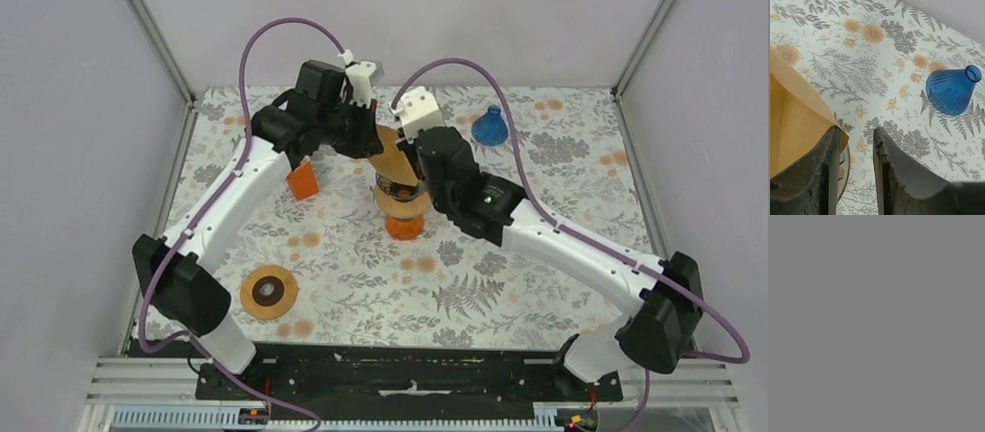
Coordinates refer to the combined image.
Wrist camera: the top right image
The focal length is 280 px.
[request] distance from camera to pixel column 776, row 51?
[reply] The depth is 17.7 in.
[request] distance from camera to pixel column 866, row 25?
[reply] The depth is 20.9 in.
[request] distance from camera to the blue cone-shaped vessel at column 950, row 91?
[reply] The depth is 19.7 in.
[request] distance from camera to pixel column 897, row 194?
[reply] The depth is 2.8 in.
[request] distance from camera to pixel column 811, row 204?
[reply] The depth is 2.5 in.
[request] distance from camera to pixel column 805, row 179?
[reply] The depth is 3.2 in.
